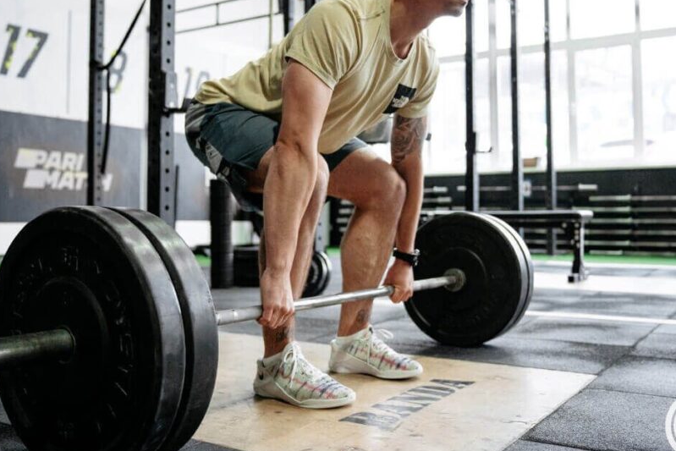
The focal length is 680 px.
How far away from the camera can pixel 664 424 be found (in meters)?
1.36

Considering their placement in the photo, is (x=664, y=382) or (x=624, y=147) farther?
(x=624, y=147)

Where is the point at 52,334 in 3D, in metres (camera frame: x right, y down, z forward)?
(-0.43, 0.16, 1.02)

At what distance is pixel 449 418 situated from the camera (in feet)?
4.61

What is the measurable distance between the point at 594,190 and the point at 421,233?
18.1ft

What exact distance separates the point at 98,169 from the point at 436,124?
5.29 m

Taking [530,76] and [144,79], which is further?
[530,76]

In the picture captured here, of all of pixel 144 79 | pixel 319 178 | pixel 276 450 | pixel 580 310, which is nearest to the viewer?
pixel 276 450

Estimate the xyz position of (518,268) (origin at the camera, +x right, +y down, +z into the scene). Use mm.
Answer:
(536, 128, 2028)

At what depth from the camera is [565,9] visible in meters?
7.76

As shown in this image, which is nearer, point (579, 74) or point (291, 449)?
point (291, 449)

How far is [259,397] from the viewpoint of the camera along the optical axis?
1598mm

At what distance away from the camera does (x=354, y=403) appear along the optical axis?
1.53m

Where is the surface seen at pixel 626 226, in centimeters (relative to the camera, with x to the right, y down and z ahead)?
(295, 1, 699)

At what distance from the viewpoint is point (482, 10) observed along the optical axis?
8.38 metres

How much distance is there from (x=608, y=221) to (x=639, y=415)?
5984 mm

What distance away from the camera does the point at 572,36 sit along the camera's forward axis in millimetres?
7699

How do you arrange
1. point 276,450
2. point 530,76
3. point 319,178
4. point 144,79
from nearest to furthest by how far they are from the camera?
point 276,450 → point 319,178 → point 144,79 → point 530,76

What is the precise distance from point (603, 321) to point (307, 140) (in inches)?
76.5

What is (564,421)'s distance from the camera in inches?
54.5

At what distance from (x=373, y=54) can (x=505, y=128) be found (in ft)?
22.7

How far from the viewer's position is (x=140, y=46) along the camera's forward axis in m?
6.58

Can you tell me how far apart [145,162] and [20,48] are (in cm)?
156
